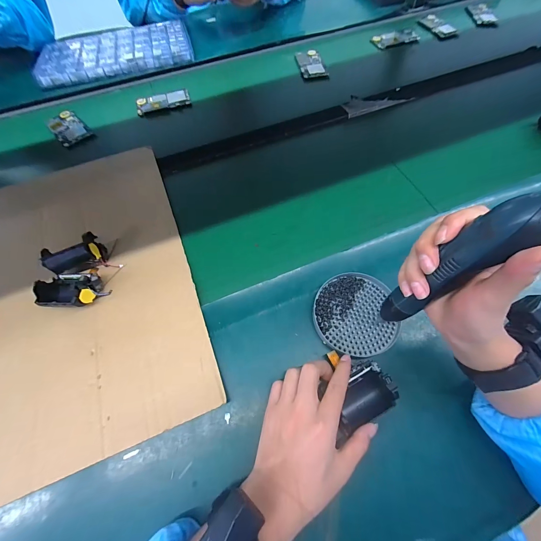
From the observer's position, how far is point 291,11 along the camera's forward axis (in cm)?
84.6

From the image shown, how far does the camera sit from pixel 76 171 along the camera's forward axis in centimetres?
50.3

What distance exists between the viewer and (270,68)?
683 mm

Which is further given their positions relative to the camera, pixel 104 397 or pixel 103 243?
pixel 103 243

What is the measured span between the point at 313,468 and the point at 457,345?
181 mm

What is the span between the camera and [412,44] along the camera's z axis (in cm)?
71.5

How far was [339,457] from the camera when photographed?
267 millimetres

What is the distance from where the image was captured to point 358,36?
2.403ft

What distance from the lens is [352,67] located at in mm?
666

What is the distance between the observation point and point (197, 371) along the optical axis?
0.34m

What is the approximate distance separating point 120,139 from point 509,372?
29.85 inches

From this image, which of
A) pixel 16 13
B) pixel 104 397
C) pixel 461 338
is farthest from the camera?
pixel 16 13

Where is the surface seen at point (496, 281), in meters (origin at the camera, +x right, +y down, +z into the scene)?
(0.165, 0.008, 0.192)

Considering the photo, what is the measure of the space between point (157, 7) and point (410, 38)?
699mm

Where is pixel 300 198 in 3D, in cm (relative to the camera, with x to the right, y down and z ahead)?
(5.5, -13.1, 48.0)

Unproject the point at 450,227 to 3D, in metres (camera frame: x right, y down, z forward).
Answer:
(0.145, -0.034, 0.212)

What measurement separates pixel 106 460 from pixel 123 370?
0.10 meters

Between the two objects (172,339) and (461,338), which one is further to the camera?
(172,339)

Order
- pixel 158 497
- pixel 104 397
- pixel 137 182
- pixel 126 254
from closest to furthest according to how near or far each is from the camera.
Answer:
pixel 158 497 → pixel 104 397 → pixel 126 254 → pixel 137 182

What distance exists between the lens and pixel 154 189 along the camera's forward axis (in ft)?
1.62

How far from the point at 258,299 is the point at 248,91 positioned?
558 millimetres

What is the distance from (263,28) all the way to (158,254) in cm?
87.6

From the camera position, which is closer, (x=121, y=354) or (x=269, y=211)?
(x=121, y=354)
